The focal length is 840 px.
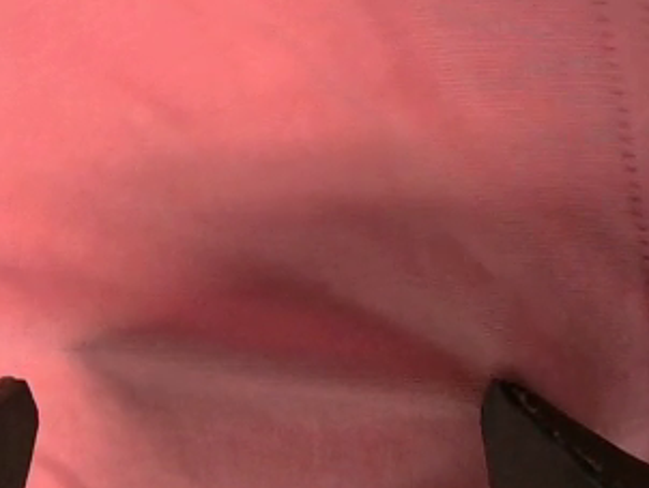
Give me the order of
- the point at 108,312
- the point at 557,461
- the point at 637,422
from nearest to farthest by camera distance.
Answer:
the point at 557,461
the point at 637,422
the point at 108,312

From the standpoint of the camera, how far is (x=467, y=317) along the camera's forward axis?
5.43 inches

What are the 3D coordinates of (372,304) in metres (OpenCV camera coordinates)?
(0.008, 0.010, 0.142)

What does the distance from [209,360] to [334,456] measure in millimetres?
29

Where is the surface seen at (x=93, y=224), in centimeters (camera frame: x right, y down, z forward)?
(-4.3, -0.3, 15.5)

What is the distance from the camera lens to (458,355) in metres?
0.14

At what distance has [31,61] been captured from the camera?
14.8cm

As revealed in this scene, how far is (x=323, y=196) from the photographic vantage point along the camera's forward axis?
0.14m

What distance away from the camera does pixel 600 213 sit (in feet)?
0.42

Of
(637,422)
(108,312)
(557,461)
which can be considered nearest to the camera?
(557,461)

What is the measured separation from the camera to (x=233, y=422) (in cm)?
15.9

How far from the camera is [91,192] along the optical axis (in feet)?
0.50

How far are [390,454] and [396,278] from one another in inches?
1.38

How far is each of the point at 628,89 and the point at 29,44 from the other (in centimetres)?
9.9

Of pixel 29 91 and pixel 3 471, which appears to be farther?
pixel 29 91

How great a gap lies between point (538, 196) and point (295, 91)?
0.134 feet

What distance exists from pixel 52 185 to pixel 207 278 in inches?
1.37

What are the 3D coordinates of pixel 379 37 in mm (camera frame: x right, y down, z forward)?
(8, -31, 130)

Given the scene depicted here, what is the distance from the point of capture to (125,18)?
141 millimetres

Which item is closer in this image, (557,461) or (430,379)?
(557,461)

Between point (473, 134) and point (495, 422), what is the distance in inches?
1.94

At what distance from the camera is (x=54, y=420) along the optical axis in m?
0.18
